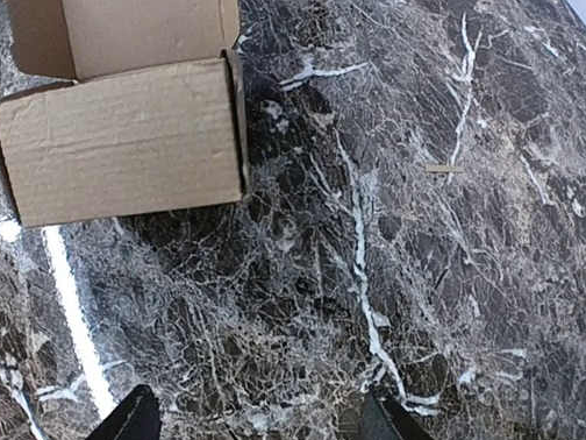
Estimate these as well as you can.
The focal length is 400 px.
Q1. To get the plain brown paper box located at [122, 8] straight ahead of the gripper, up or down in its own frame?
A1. Up

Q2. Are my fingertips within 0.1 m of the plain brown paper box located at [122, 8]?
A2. No

